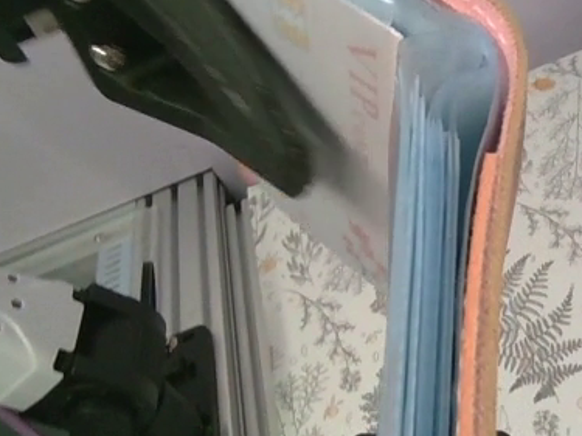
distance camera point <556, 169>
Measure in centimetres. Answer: Approximately 55.1 cm.
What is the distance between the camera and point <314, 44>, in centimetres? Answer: The depth is 10.5 cm.
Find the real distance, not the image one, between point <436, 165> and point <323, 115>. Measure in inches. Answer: Straight line: 1.8 in.
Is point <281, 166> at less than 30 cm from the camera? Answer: Yes
